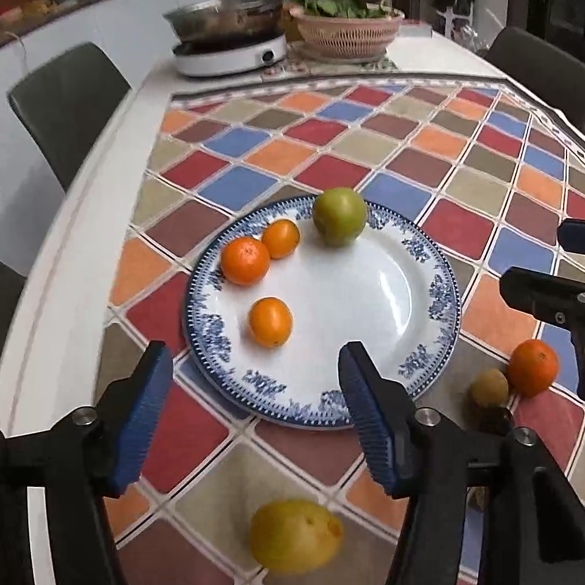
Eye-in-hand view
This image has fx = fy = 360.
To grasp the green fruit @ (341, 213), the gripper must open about 1.8 inches.
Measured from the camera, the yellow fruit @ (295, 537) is 5.2 inches away.
